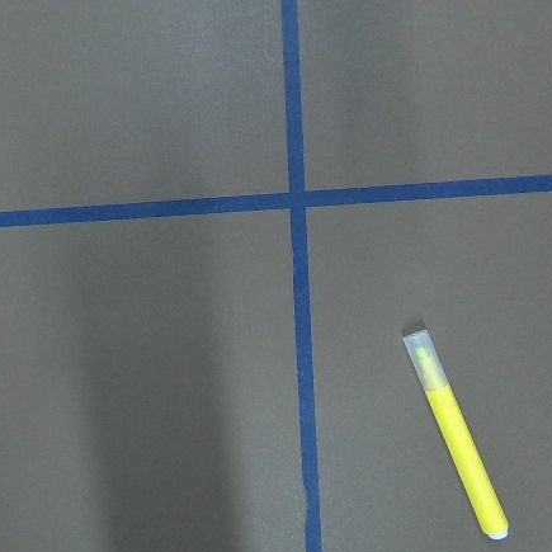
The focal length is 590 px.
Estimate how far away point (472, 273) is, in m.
0.362
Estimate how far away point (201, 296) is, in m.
0.377
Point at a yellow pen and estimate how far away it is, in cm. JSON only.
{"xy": [458, 434], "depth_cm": 35.8}
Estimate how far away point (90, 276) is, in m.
0.384
